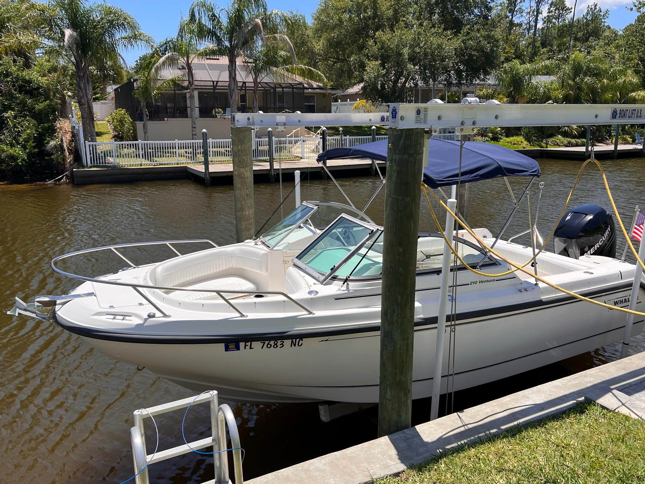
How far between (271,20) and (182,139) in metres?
8.58

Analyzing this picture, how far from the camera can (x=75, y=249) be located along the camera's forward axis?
452 inches

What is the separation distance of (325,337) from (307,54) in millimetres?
38492

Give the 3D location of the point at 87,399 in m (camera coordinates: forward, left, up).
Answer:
(5.98, 2.74, -1.83)

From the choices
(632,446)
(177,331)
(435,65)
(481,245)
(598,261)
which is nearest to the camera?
(632,446)

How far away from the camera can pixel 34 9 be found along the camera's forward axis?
69.0ft

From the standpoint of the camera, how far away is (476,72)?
3219 cm

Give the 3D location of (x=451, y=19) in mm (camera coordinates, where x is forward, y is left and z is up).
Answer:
(32688, -8226, 14138)

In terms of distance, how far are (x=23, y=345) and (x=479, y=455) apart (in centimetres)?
628

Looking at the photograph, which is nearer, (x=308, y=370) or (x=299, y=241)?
(x=308, y=370)

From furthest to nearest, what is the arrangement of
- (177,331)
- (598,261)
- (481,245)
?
(598,261) > (481,245) > (177,331)

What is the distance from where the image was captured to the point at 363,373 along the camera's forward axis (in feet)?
16.5

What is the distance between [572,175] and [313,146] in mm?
11307

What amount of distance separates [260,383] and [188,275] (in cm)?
201

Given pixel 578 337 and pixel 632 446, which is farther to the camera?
pixel 578 337

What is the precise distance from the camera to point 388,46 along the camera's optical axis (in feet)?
97.4

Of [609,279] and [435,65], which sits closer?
[609,279]

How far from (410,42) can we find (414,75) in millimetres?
1913

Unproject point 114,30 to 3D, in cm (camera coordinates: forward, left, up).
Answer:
(2111, 855, 869)

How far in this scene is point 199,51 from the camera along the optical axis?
23.4 m

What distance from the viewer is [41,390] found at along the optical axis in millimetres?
6113

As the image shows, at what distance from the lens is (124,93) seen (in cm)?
2956

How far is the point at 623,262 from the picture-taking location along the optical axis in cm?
665
